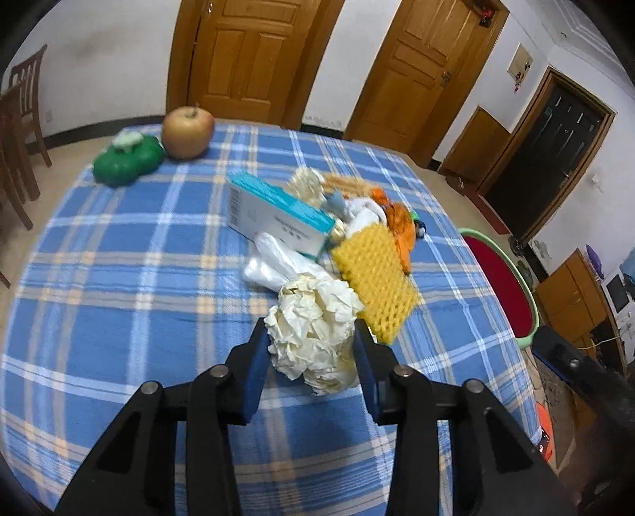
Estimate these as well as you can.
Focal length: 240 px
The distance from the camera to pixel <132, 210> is 184 mm.
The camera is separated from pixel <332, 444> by 120 mm.
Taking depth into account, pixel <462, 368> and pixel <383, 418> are 174 mm apart.
